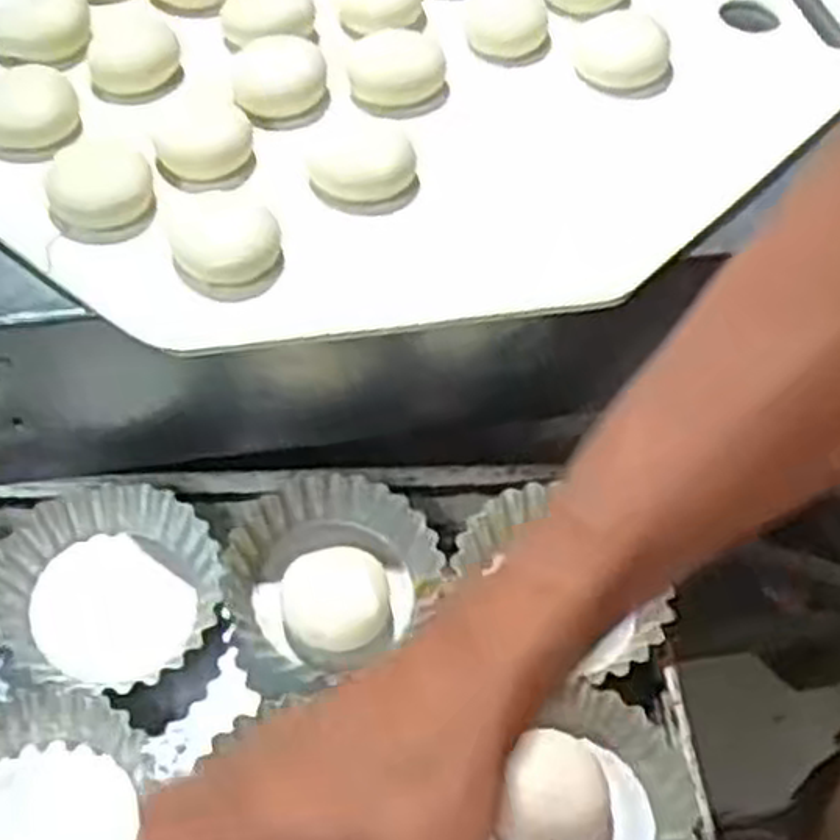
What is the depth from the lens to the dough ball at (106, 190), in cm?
50.6
